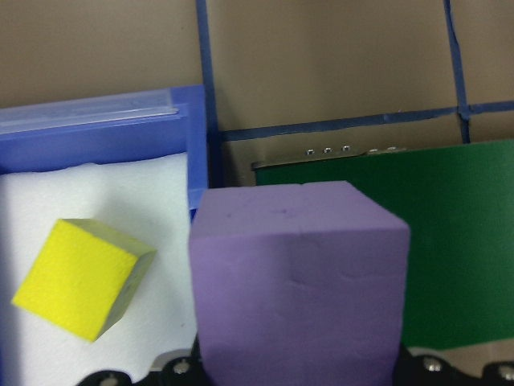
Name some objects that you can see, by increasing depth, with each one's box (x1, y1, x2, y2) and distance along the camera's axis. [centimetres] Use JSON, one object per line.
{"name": "yellow foam cube", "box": [12, 219, 157, 342], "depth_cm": 24.0}
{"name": "blue plastic bin", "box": [0, 85, 208, 217], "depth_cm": 27.9}
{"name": "green board", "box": [255, 141, 514, 349], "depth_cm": 28.2}
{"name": "white paper towel", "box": [0, 154, 196, 386], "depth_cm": 30.4}

